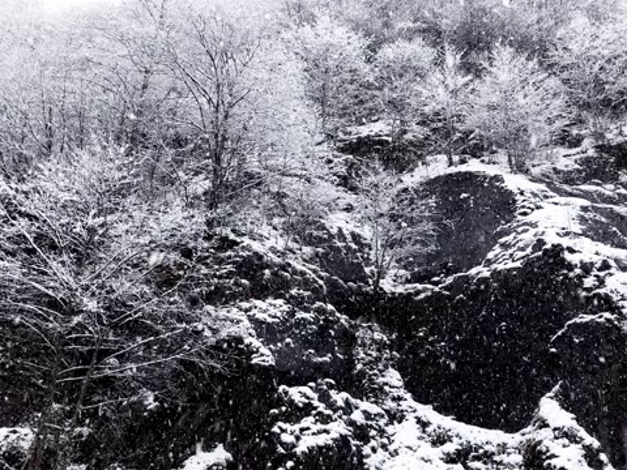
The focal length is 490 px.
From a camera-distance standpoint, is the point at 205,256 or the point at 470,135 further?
the point at 470,135

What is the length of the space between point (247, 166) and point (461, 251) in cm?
604

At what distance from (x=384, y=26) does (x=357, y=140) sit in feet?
34.6

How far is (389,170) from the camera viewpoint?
16.6 metres

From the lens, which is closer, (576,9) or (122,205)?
(122,205)

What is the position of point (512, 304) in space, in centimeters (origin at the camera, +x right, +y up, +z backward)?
(434, -152, -1044)

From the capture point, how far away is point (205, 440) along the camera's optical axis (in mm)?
8940

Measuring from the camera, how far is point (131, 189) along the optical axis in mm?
11453

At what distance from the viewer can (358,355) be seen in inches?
440

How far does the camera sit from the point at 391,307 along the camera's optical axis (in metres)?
12.6

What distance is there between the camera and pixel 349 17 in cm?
2537

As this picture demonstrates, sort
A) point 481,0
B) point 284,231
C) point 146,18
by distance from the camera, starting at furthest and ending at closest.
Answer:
point 481,0
point 146,18
point 284,231

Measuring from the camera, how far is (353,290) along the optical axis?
12.9 m

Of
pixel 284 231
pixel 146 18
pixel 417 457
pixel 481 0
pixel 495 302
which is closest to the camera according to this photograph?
pixel 417 457

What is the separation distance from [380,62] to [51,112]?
45.3 feet

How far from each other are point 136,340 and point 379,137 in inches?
491

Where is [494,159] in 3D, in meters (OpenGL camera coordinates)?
(6.69, 2.78, -17.77)

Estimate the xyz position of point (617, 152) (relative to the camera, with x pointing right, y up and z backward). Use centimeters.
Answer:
(1063, 291, -1651)

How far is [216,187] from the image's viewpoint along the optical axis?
11981 millimetres

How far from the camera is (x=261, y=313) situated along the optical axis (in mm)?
10071

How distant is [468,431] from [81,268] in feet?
24.9

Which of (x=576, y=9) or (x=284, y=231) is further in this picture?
(x=576, y=9)

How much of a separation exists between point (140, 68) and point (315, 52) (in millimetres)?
7231
